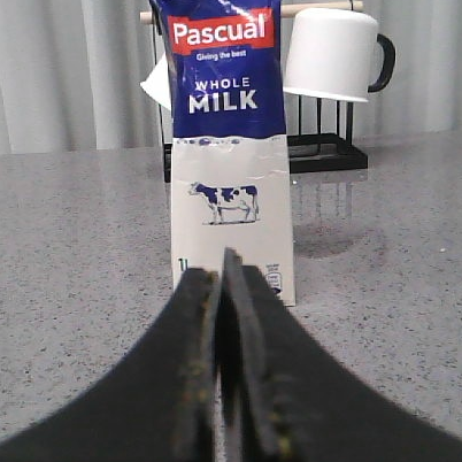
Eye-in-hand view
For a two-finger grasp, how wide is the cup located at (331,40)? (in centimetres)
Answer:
8.7
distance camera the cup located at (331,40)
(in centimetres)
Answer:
56.0
